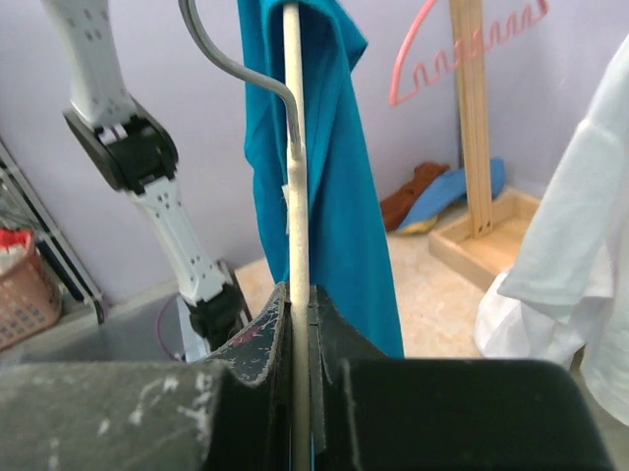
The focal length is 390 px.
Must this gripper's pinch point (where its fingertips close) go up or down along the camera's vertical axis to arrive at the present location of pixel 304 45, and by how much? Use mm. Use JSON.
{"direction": "up", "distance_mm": 103}

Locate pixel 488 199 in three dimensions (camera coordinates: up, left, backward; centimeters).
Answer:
(7.9, -35.2, -77.2)

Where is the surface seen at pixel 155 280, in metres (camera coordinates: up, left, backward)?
(-0.099, 0.378, -0.915)

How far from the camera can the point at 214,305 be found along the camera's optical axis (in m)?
0.596

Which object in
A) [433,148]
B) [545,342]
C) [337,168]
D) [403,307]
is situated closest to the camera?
[337,168]

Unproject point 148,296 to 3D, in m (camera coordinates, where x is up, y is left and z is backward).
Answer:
(-0.136, 0.387, -0.896)

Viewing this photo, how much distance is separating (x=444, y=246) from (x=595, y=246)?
0.468m

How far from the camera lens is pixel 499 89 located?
3.005 ft

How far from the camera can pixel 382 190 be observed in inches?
40.91

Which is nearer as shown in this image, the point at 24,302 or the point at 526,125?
the point at 24,302

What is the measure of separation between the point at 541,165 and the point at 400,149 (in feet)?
1.091

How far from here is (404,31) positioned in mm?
858

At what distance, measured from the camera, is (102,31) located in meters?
0.410

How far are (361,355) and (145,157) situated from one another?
1.571 feet

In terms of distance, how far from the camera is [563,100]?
0.791 m

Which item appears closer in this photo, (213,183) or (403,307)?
(403,307)

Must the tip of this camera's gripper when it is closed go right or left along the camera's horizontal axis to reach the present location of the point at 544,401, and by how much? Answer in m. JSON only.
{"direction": "right", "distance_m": 0.023}

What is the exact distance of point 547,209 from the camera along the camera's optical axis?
0.275 m

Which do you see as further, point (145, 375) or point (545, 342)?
point (545, 342)

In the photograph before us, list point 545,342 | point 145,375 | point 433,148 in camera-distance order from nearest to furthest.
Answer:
point 145,375 < point 545,342 < point 433,148

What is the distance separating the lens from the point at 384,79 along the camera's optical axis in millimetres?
897

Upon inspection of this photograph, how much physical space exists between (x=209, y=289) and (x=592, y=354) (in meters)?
0.478

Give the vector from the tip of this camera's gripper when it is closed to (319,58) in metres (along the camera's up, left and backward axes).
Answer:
(0.099, -0.006, -0.018)

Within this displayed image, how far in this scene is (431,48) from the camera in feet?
1.953

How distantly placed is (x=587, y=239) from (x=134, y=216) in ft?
2.654

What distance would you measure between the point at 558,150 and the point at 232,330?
31.19 inches

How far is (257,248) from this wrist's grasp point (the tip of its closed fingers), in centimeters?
84.4
